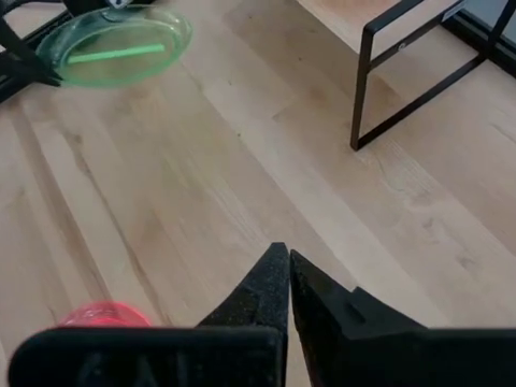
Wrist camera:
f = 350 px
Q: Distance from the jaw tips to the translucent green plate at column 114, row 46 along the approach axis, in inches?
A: Approximately 11.5 in.
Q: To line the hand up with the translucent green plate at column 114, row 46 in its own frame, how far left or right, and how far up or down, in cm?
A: 15.0 cm left and 7.4 cm up.
